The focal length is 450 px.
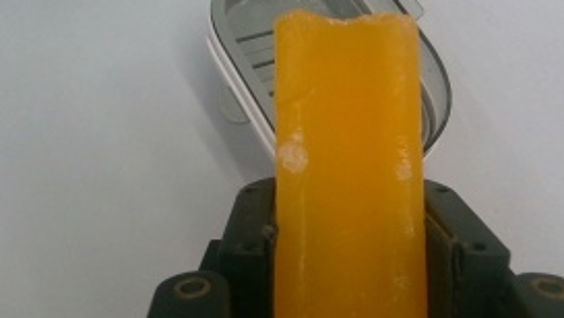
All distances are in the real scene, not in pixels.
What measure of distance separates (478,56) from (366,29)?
20.5cm

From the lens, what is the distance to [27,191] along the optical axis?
24.0 cm

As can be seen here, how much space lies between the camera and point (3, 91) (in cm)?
25.9

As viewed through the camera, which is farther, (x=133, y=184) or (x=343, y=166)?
(x=133, y=184)

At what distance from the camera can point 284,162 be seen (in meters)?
0.09

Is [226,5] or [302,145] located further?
[226,5]

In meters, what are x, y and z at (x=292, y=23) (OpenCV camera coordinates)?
(0.002, -0.027, 0.093)

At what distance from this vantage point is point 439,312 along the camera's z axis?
0.261ft

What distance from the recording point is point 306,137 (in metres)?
0.09

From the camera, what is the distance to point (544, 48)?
26.9cm

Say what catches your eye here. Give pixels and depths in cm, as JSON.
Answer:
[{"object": "small oval grey dish", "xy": [251, 36], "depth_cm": 22.2}, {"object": "orange bar", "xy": [352, 221], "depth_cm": 8.5}]

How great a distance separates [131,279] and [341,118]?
6.87 inches

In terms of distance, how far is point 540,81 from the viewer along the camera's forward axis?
10.30 inches

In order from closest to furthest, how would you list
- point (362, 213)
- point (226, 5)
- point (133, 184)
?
point (362, 213) < point (226, 5) < point (133, 184)

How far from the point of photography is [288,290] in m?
0.09

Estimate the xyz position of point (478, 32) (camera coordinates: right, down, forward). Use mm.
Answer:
(120, -77, 272)

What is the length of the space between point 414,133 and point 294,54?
29 mm
